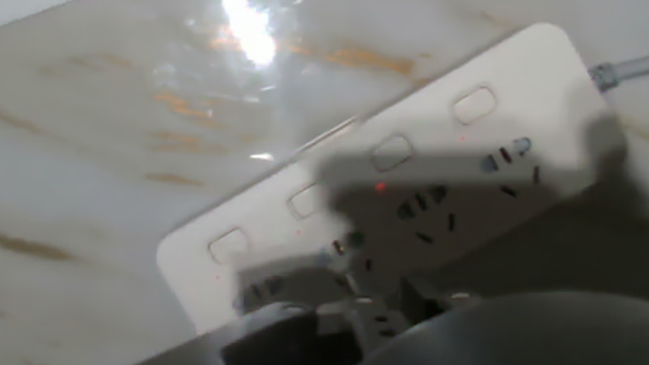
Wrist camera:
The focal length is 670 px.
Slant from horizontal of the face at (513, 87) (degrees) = 1
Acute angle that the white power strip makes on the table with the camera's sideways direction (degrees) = 28
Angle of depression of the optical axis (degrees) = 81
